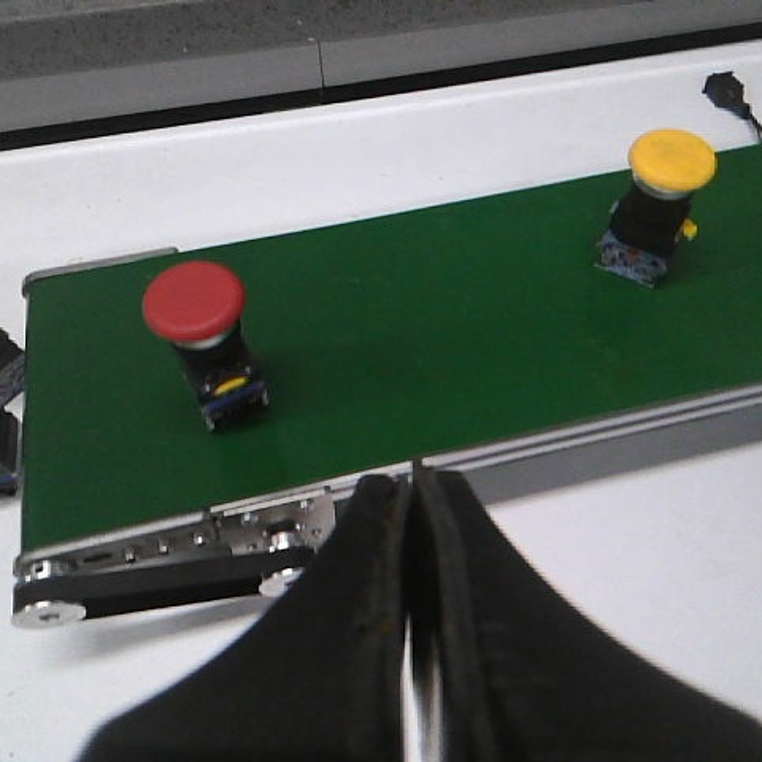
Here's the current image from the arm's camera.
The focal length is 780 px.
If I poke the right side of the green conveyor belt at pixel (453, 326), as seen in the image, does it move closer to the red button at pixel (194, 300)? Yes.
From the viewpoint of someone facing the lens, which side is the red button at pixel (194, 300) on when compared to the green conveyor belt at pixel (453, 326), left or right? Right.
